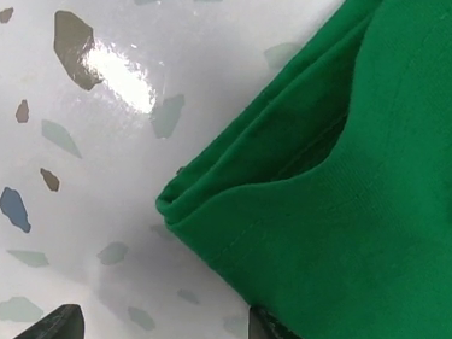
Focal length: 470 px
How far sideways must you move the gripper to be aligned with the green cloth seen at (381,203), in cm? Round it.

6 cm right.

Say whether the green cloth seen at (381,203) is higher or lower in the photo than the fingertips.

Higher.

